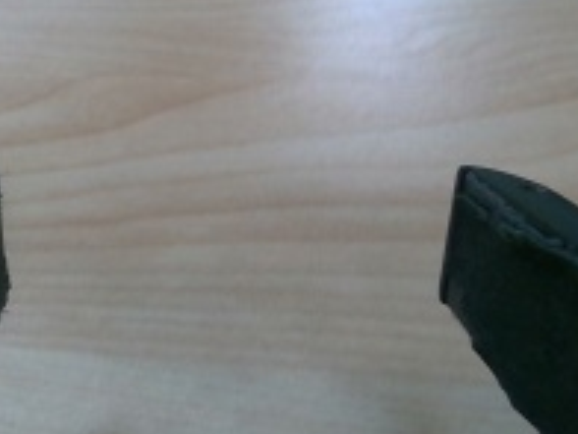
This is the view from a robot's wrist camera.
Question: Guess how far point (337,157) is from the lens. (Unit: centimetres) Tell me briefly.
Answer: In camera coordinates, point (337,157) has a depth of 16.2 cm.

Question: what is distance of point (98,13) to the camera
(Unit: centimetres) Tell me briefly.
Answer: Relative to the camera, point (98,13) sits at a depth of 20.1 cm.

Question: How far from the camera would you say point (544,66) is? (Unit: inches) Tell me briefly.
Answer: The range from the camera to point (544,66) is 7.2 in.

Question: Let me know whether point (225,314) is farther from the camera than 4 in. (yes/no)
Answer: yes

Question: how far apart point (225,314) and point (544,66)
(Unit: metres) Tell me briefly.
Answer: The distance separating point (225,314) and point (544,66) is roughly 0.112 m.

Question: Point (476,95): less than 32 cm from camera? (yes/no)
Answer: yes

